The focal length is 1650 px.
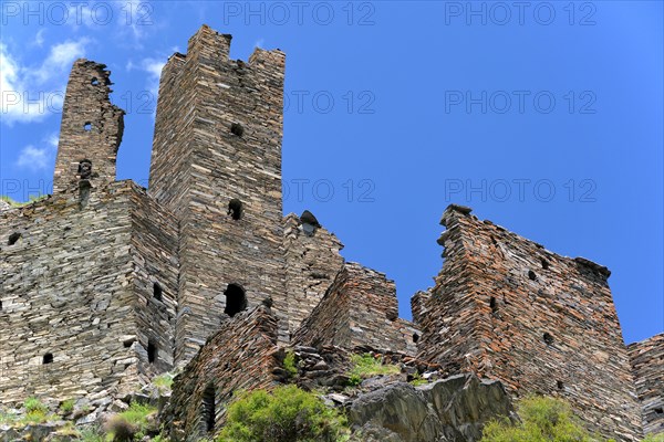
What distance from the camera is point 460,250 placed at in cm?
2691

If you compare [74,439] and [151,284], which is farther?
[151,284]

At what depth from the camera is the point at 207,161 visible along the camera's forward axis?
34.1 metres

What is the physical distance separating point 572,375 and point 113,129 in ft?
64.3

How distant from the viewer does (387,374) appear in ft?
75.2

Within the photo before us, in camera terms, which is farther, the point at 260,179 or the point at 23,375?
the point at 260,179

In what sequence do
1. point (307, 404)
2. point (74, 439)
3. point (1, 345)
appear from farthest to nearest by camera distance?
point (1, 345), point (74, 439), point (307, 404)

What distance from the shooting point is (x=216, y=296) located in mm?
31328

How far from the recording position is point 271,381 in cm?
2194

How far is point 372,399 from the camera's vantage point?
21688mm

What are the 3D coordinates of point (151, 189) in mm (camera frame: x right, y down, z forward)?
(-3832, -668, 34906)

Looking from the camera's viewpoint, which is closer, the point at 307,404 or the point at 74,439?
the point at 307,404

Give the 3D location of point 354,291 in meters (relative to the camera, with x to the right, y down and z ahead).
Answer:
(0.40, 1.25, 29.28)

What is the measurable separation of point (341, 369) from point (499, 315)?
13.8ft

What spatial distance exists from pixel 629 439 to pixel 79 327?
988 centimetres

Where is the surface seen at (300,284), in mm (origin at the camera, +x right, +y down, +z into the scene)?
(-707, 1427, 36969)

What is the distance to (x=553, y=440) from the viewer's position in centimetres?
2284

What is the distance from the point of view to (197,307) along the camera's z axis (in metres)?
30.8

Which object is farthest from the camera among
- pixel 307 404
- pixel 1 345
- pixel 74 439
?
pixel 1 345

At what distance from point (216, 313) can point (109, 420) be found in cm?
597

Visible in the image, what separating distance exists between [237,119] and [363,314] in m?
7.96

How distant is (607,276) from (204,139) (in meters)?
9.64

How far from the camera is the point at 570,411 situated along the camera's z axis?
25.3 m
